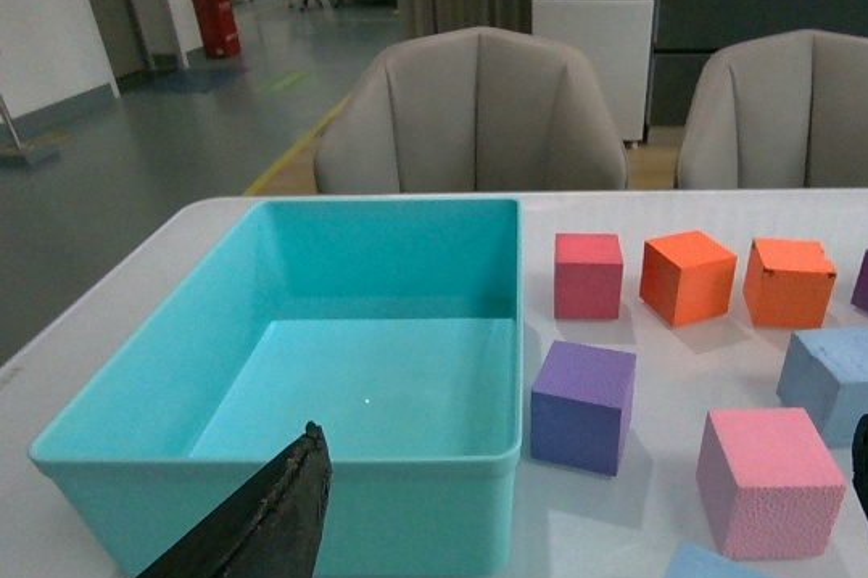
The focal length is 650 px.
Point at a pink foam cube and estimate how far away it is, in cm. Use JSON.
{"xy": [770, 480], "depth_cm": 33.8}
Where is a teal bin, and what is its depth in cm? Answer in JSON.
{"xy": [363, 319], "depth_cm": 58.6}
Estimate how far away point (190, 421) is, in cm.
44.2
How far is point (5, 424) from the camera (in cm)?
47.2
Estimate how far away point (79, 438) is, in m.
0.334
